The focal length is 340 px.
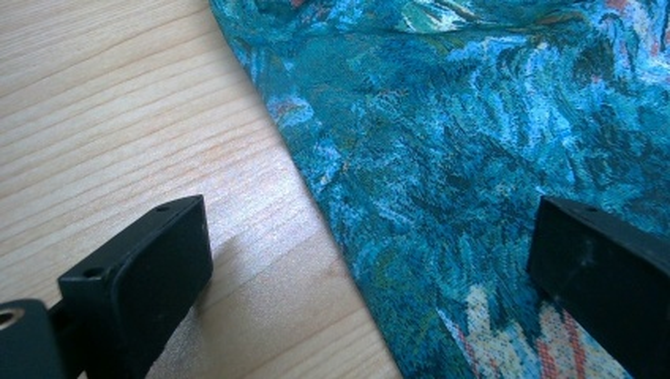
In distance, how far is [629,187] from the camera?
0.108m

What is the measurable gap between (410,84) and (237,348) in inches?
3.86

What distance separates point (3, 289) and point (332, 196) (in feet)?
0.322

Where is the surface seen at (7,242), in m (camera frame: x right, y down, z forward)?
(-0.100, 0.016, 0.104)

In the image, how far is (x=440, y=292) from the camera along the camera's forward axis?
9.4cm

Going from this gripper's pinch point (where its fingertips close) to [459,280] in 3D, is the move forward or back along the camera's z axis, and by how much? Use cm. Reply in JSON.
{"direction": "back", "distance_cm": 1.8}

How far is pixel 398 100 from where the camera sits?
0.116 meters

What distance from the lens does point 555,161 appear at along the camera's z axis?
0.112 m

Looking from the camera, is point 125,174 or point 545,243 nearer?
point 545,243

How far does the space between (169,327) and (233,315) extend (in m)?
0.025

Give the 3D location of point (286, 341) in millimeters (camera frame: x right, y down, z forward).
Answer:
(-13, 41, 92)

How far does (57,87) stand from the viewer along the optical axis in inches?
5.13

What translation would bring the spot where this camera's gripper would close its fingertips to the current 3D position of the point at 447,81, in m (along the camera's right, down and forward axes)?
(0.029, -0.045, 0.005)

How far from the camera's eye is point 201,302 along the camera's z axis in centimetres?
9.6

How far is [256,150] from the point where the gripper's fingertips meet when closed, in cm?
4.2

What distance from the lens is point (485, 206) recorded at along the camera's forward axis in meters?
0.106

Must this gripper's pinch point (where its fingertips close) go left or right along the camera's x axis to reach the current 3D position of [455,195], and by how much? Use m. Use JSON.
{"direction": "right", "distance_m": 0.028}

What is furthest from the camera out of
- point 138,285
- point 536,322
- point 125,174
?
point 125,174

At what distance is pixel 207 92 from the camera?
5.08 inches

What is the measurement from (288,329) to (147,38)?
0.426 ft

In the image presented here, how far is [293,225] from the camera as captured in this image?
106 mm

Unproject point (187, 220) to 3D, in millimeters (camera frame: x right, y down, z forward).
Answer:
(-33, 7, 77)

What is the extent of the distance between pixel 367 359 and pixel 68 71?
0.498 ft

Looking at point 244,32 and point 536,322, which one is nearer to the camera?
point 536,322

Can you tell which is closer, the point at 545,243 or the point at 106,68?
the point at 545,243

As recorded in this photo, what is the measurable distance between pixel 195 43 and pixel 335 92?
67 millimetres

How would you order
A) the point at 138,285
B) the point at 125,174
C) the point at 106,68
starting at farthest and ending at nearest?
the point at 106,68, the point at 125,174, the point at 138,285
